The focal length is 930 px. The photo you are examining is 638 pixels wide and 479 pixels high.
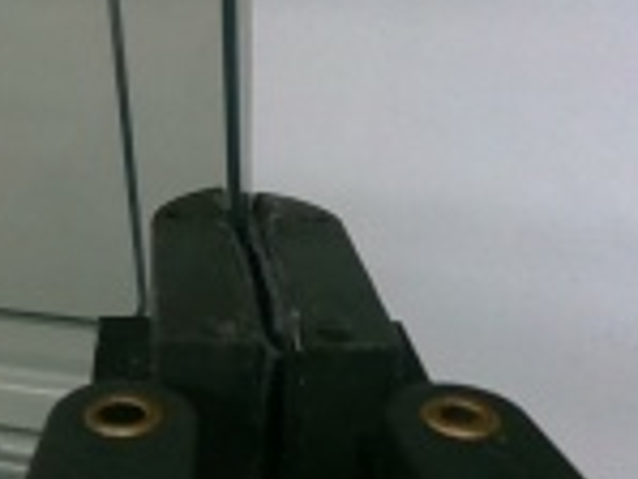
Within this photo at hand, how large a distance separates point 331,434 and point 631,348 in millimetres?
104

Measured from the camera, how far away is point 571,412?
0.163 metres

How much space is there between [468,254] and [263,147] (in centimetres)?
4.5

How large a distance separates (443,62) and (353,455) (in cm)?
13.6

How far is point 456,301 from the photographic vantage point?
0.173 m

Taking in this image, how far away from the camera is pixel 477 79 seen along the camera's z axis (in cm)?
19.8

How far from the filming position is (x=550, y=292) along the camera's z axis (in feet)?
0.571

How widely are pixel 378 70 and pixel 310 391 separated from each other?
0.132m

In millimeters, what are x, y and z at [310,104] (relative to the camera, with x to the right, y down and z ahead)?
(-2, -28, 195)

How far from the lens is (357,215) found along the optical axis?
0.181 meters

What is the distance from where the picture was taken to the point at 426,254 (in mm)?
178

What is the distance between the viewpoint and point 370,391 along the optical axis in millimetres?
78

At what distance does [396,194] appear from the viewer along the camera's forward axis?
0.184 metres

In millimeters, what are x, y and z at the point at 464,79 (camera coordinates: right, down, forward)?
(29, -33, 198)

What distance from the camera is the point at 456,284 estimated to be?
174mm

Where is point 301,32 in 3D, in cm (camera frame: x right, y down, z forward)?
(-0.4, -4.6, 20.5)
